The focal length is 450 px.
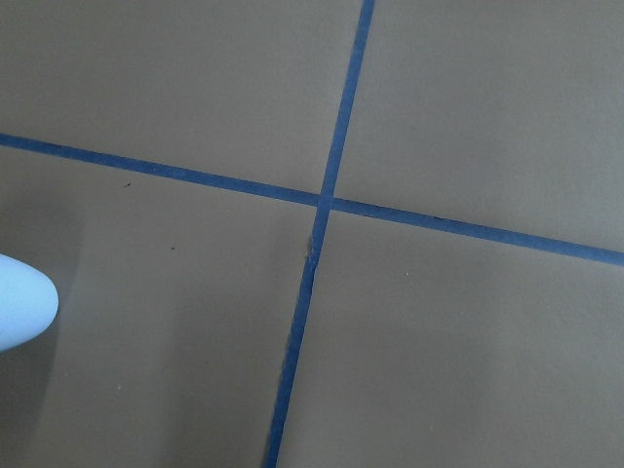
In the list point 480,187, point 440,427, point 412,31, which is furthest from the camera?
point 412,31

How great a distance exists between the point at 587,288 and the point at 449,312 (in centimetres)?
10.5

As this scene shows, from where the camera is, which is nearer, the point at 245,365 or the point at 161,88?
the point at 245,365

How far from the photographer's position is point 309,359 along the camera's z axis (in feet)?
1.106

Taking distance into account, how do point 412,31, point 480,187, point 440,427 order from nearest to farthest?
point 440,427, point 480,187, point 412,31

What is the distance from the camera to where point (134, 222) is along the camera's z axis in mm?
359

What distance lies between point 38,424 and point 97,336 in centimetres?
7.7

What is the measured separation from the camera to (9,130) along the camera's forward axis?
1.237 feet

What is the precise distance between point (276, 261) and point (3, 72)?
0.290 metres

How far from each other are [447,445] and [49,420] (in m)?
0.295

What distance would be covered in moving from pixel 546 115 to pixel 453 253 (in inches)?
5.36

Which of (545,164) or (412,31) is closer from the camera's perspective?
(545,164)

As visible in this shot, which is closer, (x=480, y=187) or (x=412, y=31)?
(x=480, y=187)

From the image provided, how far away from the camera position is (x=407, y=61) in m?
0.374

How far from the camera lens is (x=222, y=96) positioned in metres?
0.375

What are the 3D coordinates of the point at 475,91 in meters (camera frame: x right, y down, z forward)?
(0.132, -0.115, 0.367)

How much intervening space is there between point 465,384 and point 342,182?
17.7cm

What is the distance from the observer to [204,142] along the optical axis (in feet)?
1.209

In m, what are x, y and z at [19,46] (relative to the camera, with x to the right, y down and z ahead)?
(-0.255, -0.162, 0.391)

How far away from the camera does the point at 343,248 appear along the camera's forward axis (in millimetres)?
350

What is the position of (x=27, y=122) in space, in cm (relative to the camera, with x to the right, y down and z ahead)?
(-24.0, -9.3, 37.8)

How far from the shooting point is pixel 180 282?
35.0 centimetres

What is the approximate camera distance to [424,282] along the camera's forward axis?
0.343m
